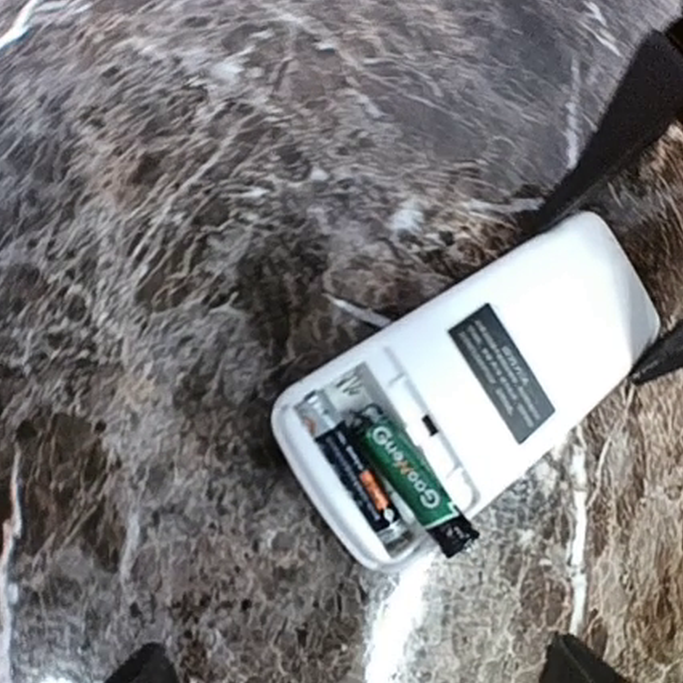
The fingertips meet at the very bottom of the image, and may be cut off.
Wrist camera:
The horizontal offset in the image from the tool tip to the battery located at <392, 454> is 0.8 cm right.
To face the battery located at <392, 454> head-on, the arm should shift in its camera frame up.
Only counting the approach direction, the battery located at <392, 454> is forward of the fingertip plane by 5.3 cm.
